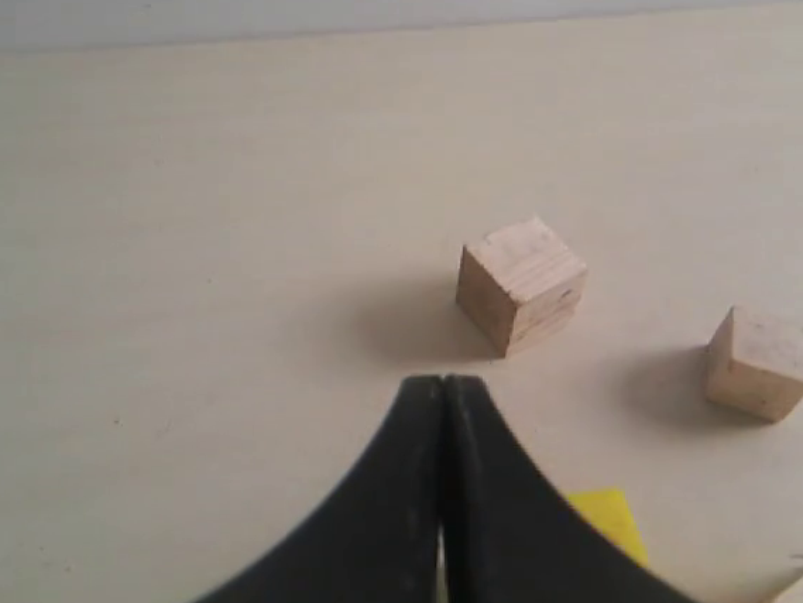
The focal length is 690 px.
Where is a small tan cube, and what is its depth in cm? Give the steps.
Location: (521, 281)
Opposite edges: (473, 320), (563, 244)
Span in the image = sqrt((563 - 473)**2 + (320 - 244)**2) = 118 px
Actual span ~ 6.5 cm
Distance from the camera = focal length * actual span / span in the image = 690 * 6.5 / 118 = 38.0 cm
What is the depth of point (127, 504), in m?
0.317
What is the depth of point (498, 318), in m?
0.370
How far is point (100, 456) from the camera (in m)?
0.331
